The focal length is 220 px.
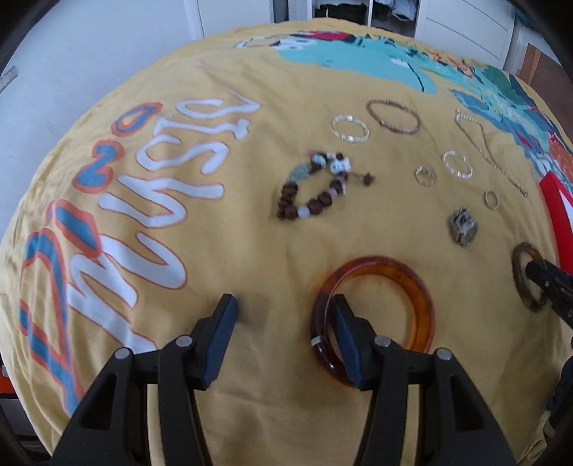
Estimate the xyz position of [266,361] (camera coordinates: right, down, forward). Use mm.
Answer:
(-8, 58, 97)

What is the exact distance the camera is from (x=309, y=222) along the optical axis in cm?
13.7

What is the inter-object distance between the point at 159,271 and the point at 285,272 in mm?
77

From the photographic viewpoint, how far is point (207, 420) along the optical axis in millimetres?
81

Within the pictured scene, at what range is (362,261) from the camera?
0.394 feet

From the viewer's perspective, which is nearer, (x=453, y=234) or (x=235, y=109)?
(x=453, y=234)

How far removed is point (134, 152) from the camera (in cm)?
18.1

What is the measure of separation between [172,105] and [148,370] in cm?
29.6

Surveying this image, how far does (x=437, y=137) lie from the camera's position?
0.624 feet

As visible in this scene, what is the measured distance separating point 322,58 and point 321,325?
42.7 centimetres

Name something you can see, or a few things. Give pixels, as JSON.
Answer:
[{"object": "amber bangle", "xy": [411, 283]}, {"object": "beaded bracelet", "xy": [314, 194]}, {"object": "dark bangle", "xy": [519, 265]}]

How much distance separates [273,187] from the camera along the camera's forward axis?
151 mm

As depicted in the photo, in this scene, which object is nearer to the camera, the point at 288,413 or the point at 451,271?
the point at 288,413

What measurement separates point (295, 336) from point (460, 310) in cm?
11.1

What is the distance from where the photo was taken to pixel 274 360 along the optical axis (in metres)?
0.097

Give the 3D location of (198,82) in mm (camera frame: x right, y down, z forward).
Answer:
(-129, -240, 250)

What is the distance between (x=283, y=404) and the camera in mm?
86

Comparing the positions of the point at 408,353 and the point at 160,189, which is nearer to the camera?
the point at 408,353
